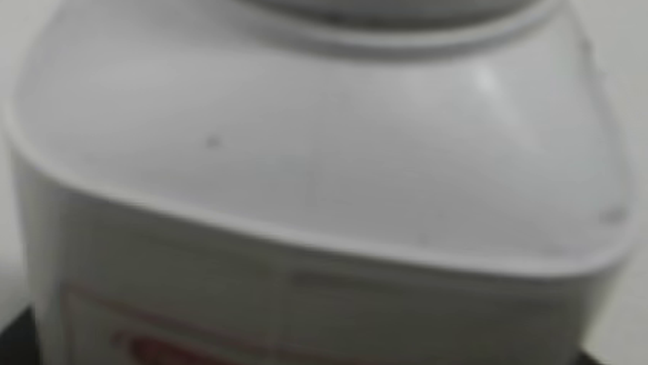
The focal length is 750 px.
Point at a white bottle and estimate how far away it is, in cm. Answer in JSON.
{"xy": [325, 189], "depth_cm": 19.6}
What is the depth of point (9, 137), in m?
0.198
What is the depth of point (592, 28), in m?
0.269
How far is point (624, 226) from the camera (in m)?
0.197
